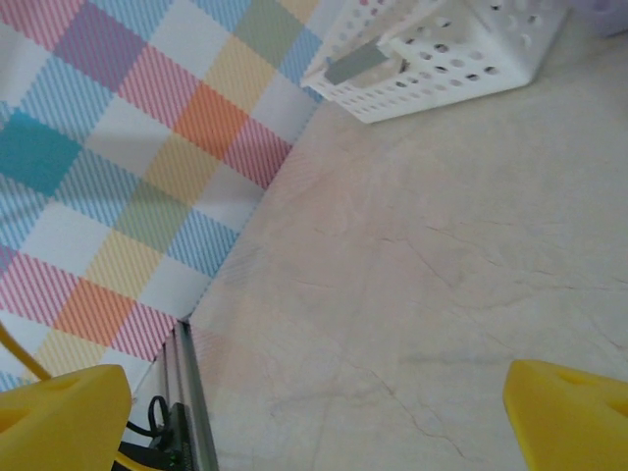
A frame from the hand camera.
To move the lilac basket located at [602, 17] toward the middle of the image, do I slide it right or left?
Left
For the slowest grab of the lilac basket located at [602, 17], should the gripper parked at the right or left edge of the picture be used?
Left
